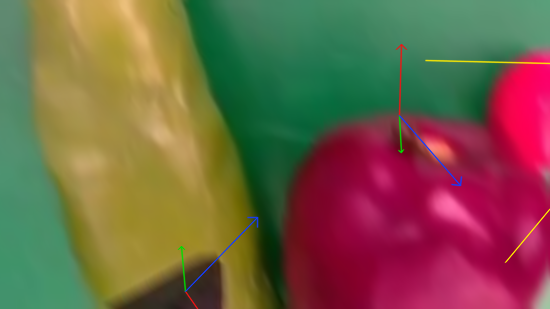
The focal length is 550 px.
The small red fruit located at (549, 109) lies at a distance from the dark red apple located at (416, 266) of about 6.1 cm.
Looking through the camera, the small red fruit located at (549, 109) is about 13.6 cm away.
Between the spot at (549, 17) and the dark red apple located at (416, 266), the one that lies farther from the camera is the spot at (549, 17).
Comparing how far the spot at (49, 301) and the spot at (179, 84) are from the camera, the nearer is the spot at (179, 84).
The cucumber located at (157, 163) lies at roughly 13.3 cm from the camera.
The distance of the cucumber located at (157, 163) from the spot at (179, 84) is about 1.9 cm.
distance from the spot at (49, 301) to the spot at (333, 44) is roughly 12.3 cm
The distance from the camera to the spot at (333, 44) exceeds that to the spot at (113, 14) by 3.1 cm.
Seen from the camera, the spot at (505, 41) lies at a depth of 15.6 cm.
